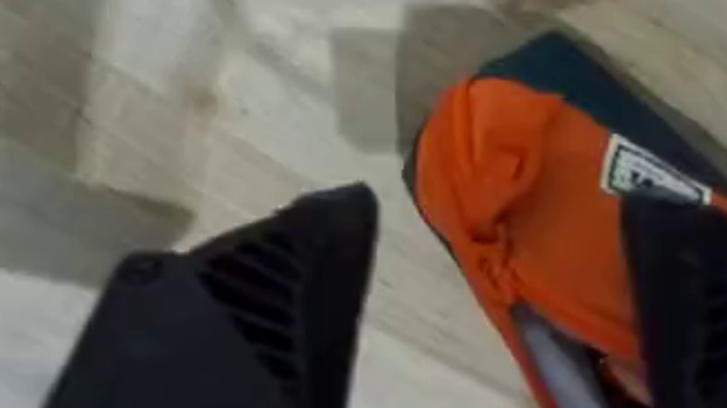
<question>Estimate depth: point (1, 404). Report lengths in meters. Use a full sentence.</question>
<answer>The distance from the camera to point (1, 404) is 0.377 m.</answer>
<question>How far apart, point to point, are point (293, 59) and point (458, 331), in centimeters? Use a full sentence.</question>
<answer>Between point (293, 59) and point (458, 331), the distance is 12.7 cm.</answer>
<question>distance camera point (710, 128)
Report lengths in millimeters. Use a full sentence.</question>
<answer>The distance between the lens and point (710, 128) is 266 mm.</answer>
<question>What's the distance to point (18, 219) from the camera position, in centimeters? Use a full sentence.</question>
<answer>Point (18, 219) sits 32.5 cm from the camera.</answer>
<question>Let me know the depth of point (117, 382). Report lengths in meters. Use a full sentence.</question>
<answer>Point (117, 382) appears at a camera distance of 0.124 m.</answer>
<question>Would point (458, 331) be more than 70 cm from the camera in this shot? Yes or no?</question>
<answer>no</answer>
